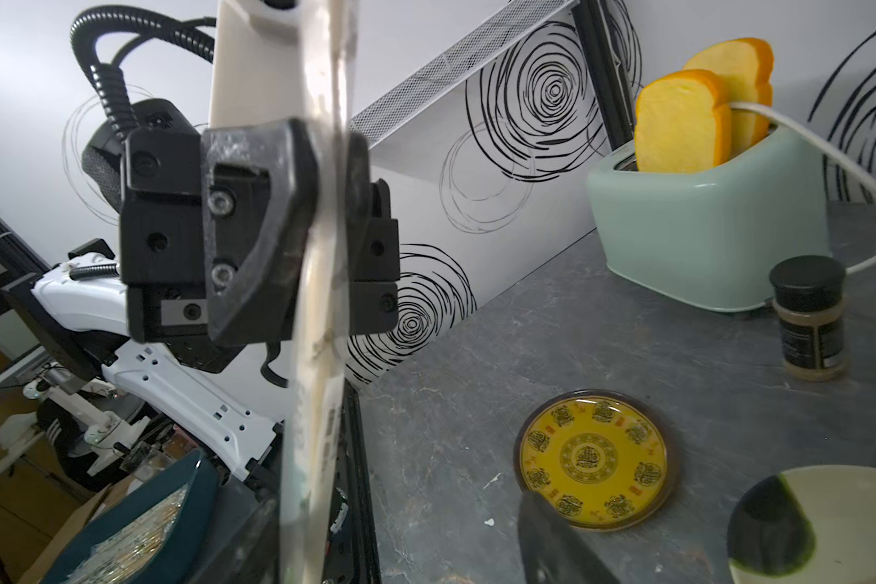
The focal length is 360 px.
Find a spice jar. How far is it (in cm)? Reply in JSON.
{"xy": [806, 279], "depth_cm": 28.1}
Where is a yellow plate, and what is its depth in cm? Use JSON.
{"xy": [596, 459], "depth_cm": 36.6}
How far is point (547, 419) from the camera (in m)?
0.43
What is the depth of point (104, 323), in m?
0.32
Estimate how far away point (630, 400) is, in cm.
38.3
